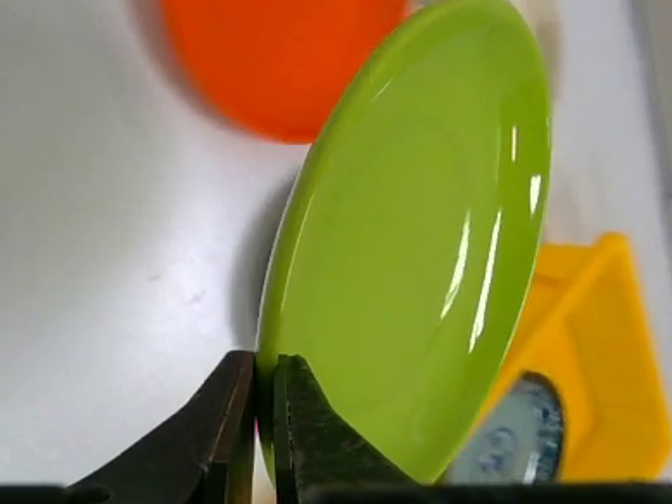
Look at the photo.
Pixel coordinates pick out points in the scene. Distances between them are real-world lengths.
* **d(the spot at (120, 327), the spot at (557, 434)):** 38.4 centimeters.
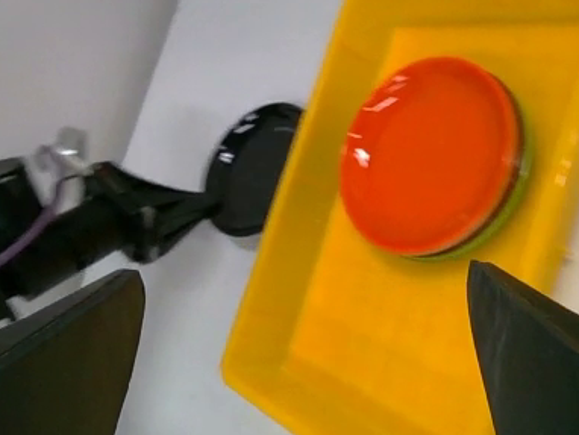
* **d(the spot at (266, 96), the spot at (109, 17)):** 35.4 centimeters.
